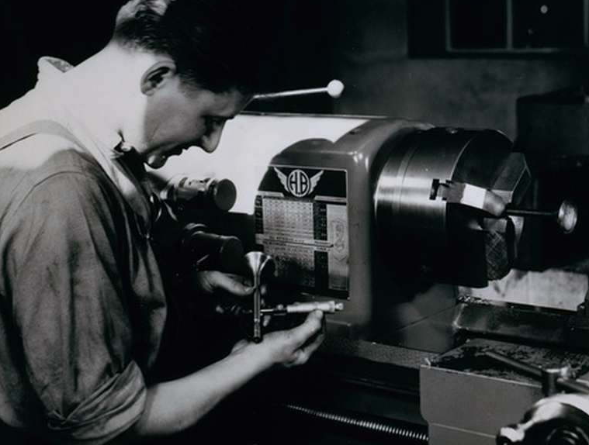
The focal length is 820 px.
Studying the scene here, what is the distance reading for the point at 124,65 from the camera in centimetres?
126

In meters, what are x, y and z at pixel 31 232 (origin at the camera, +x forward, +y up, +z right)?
(1.20, -0.01, -0.38)

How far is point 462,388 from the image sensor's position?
1106 mm

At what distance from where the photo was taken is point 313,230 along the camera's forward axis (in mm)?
1253

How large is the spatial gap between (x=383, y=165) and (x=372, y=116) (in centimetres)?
10

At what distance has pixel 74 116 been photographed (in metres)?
1.25

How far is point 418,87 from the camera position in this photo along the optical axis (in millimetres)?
1425

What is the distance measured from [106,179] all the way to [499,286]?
723mm

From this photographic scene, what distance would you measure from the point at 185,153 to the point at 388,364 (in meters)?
0.45

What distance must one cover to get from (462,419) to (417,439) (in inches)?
3.9

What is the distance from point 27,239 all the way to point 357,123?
520mm

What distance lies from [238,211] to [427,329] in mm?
355

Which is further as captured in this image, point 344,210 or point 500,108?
point 500,108

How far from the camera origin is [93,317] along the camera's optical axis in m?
1.21

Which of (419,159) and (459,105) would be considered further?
(459,105)

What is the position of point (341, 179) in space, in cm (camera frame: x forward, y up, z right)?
(123, 6, 7)

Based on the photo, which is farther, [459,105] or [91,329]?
[459,105]

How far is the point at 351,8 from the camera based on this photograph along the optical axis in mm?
1340

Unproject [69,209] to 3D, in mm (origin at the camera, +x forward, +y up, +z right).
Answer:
(1201, 19, -327)

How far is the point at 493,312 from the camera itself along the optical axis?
51.3 inches

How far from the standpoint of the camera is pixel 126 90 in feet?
4.14
